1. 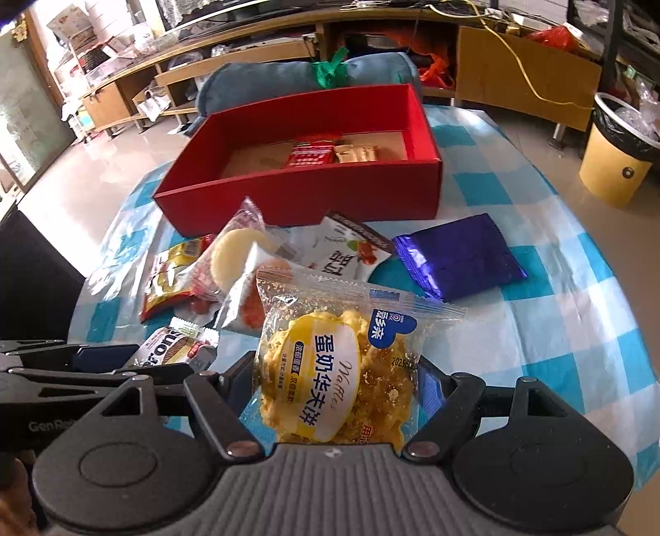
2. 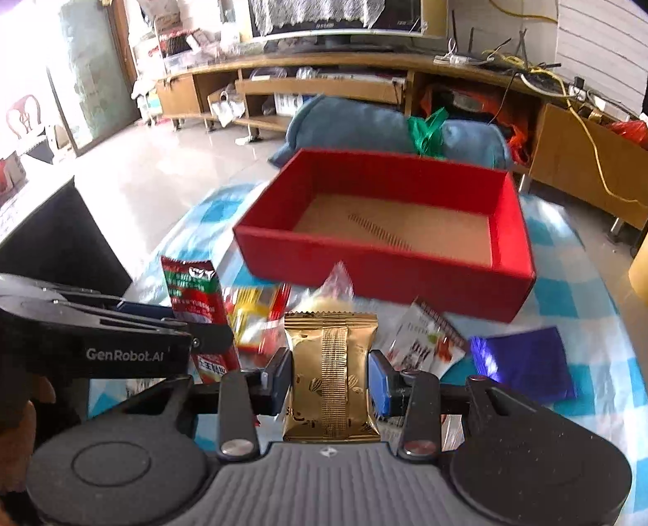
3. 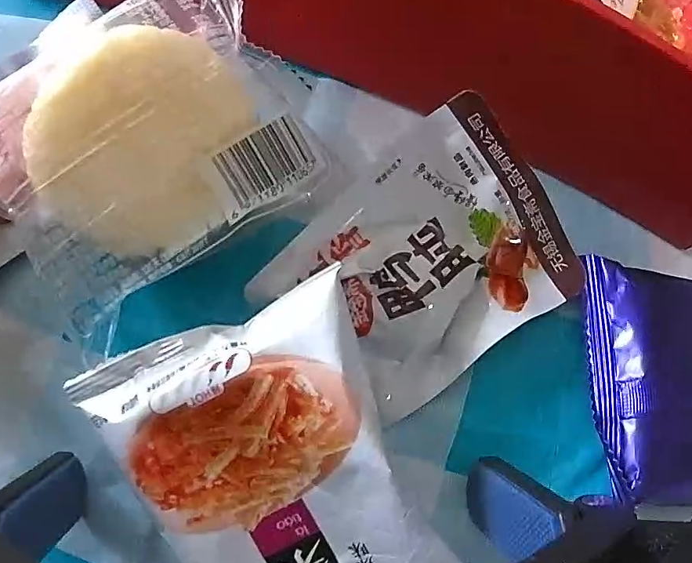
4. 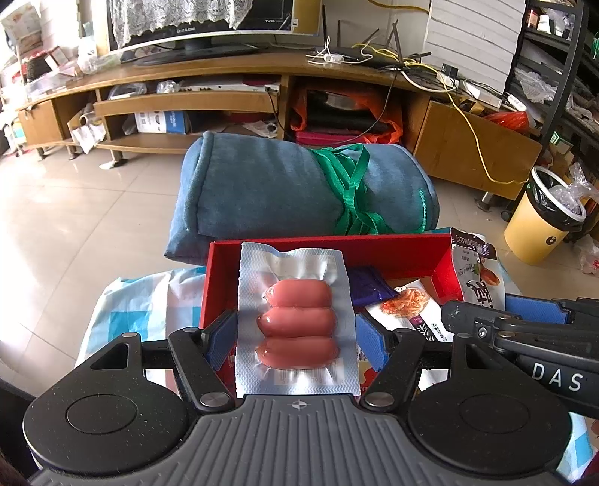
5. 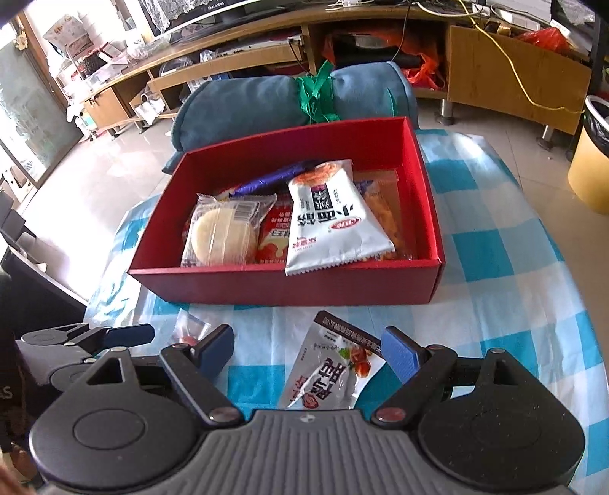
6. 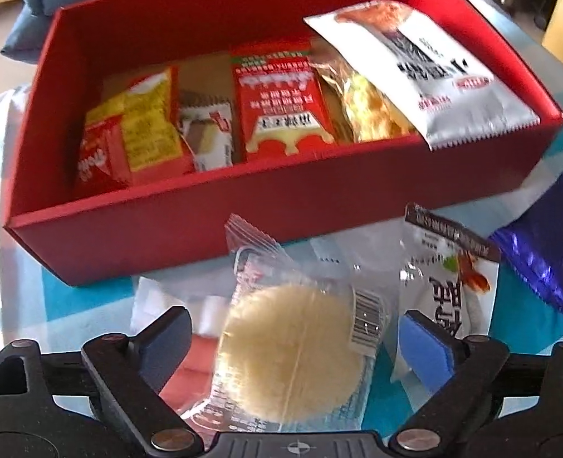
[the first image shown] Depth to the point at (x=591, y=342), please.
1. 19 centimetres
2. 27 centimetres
1. 19 centimetres
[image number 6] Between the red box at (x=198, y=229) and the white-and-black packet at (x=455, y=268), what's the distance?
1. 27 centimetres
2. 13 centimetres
2. 13 centimetres
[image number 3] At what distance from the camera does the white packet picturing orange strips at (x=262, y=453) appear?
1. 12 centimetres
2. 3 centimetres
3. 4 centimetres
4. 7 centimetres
1. 12 centimetres
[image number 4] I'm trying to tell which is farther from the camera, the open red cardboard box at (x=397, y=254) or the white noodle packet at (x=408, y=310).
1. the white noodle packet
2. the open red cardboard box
2. the open red cardboard box
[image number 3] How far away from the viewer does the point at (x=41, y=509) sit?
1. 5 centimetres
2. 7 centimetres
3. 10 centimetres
3. 10 centimetres
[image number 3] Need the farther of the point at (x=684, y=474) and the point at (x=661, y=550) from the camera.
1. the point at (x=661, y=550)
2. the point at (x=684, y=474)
2. the point at (x=684, y=474)
